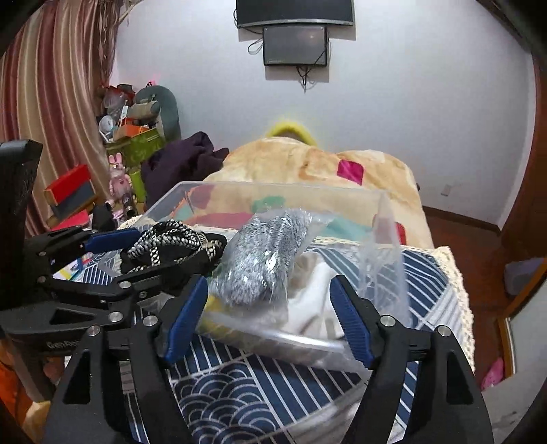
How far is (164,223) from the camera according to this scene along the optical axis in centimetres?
17.8

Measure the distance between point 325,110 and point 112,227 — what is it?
1329 mm

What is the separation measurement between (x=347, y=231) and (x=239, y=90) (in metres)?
1.417

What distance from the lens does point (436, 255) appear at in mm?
205

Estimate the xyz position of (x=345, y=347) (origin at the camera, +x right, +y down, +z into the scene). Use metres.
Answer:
(0.039, 0.061, 0.089)

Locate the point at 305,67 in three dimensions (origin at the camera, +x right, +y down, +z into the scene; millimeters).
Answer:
(234, -997, 1031)

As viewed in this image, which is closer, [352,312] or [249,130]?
[352,312]

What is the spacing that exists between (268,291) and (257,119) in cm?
146.6

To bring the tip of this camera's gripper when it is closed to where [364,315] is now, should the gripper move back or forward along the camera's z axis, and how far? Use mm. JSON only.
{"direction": "back", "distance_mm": 53}

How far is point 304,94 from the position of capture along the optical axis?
1153 mm

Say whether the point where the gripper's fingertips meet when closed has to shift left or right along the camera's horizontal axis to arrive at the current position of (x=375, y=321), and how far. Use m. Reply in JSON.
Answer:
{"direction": "right", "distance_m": 0.043}

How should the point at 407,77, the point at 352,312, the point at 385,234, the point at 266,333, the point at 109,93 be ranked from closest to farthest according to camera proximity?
1. the point at 352,312
2. the point at 266,333
3. the point at 385,234
4. the point at 407,77
5. the point at 109,93

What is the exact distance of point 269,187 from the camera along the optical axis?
9.17 inches

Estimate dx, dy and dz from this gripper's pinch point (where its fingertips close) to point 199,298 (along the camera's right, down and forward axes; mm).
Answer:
(-35, 0, -31)

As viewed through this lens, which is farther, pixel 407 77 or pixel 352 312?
pixel 407 77

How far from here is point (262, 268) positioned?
12.4 cm

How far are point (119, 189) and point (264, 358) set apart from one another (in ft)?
3.494

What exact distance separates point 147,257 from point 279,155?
59.2 centimetres

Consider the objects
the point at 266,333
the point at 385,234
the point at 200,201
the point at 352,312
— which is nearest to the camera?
the point at 352,312

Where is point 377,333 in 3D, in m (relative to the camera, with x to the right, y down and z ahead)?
(0.043, 0.042, 0.067)

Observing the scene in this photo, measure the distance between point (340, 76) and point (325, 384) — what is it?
1434 mm

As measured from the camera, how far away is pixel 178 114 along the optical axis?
1.449 m

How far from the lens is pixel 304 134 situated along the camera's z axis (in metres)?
1.313

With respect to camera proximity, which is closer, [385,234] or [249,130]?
[385,234]

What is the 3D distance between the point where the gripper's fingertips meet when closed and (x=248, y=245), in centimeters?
3.0

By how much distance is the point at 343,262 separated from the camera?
221mm

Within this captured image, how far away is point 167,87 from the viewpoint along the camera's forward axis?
1.307 meters
